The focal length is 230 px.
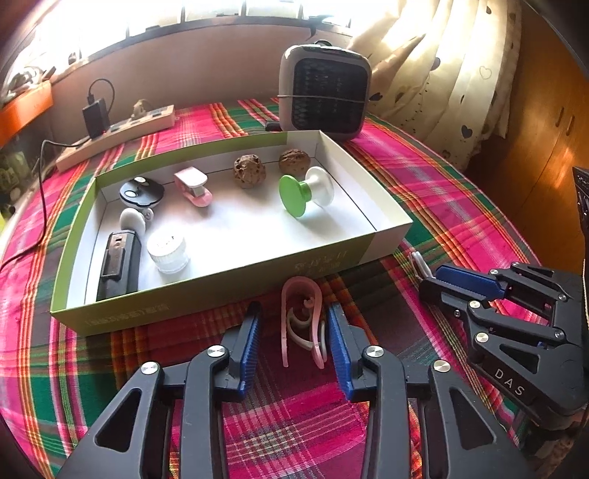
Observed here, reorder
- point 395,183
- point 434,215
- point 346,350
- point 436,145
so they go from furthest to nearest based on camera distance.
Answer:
point 436,145 → point 395,183 → point 434,215 → point 346,350

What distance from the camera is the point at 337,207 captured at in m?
0.19

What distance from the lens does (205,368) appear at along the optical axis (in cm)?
6.8

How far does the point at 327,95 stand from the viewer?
0.23 meters

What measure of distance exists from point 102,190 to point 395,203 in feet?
0.85

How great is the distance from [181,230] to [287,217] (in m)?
0.08

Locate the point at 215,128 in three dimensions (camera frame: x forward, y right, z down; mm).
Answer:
(290, -118, -182)

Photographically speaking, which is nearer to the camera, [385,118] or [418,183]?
[418,183]

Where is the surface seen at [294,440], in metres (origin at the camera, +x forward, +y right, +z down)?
(0.083, 0.000, 0.094)

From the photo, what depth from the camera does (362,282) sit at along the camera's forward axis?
14.6 centimetres

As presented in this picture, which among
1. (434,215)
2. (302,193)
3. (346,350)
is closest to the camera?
(346,350)

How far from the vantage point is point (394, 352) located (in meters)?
0.12

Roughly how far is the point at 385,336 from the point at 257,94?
555 mm

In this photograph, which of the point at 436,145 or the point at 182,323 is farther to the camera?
the point at 436,145

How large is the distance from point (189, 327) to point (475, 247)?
0.869 feet

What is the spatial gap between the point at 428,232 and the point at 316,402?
17.3 cm

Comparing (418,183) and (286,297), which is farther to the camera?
(418,183)

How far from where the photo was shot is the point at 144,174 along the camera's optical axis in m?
0.17

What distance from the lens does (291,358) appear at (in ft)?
0.37

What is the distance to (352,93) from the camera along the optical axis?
0.22 metres

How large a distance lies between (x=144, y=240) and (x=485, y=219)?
37.9 cm

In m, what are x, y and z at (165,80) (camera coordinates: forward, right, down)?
(0.340, -0.289, -0.383)

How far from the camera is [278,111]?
361 millimetres
